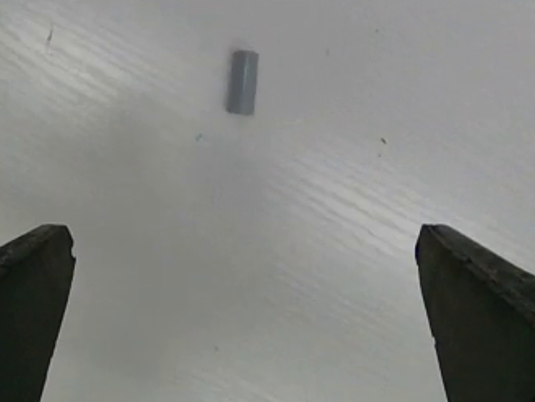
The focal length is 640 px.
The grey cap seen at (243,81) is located 6.6 inches from the end effector's fingertips.
